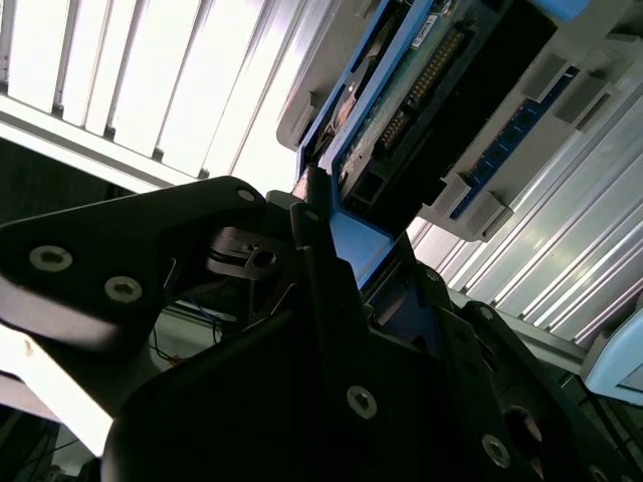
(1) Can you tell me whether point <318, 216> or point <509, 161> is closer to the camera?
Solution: point <318, 216>
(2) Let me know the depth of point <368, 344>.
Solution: 7.7 centimeters
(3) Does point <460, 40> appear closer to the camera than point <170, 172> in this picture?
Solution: yes
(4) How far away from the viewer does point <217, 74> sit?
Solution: 29.5 centimeters
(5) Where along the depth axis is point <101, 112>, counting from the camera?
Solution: 30.8 centimeters
